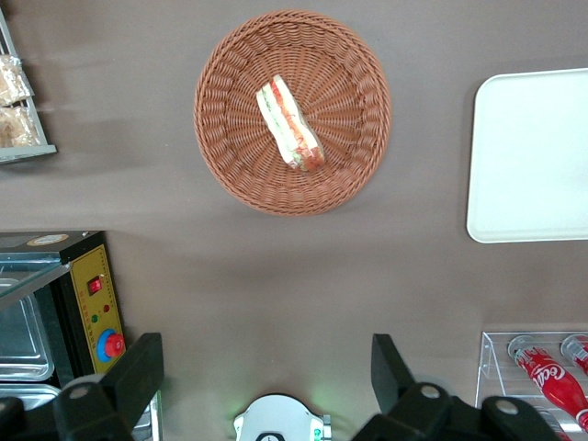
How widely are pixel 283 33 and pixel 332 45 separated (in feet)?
0.237

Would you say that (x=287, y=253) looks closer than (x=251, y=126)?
No

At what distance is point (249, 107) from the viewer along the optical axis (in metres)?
0.563

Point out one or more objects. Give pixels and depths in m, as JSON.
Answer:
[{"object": "cream tray", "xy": [533, 155], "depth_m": 0.559}, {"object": "round reddish-brown basket", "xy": [230, 155], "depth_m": 0.580}, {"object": "yellow panel", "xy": [93, 303], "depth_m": 0.610}, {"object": "sandwich", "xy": [289, 123], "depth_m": 0.484}]

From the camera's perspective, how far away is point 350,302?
0.658 m

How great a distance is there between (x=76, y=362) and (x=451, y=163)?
27.46 inches

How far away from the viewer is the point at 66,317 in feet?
1.845

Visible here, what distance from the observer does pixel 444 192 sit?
0.587m

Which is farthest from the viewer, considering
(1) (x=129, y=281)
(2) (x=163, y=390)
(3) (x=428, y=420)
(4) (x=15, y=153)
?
(2) (x=163, y=390)

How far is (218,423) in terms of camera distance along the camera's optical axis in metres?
0.768

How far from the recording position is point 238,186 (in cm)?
57.0

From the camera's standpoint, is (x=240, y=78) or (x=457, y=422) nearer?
(x=457, y=422)

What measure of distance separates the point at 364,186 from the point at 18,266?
0.554 meters

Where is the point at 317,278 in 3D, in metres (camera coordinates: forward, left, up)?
(0.650, -0.038, -0.097)

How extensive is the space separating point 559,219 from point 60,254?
79.9 centimetres

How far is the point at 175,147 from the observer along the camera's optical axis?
0.601m

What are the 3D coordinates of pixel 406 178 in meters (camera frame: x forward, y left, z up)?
(0.586, -0.181, 0.077)

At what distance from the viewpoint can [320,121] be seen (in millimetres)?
563
